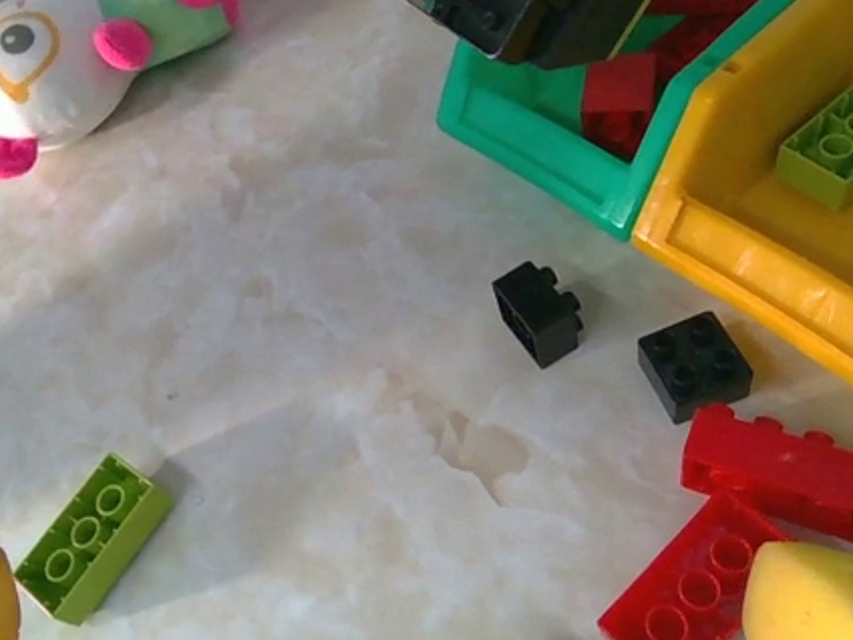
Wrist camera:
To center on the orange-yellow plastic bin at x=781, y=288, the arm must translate right.
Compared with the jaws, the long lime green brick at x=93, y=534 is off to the left.
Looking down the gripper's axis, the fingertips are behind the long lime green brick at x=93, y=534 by 192 mm.
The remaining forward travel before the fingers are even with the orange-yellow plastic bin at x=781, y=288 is 186 mm.
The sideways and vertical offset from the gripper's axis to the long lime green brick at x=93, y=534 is 123 mm to the left and 173 mm down.
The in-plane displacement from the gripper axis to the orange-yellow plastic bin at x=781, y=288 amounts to 145 mm to the right and 52 mm down.
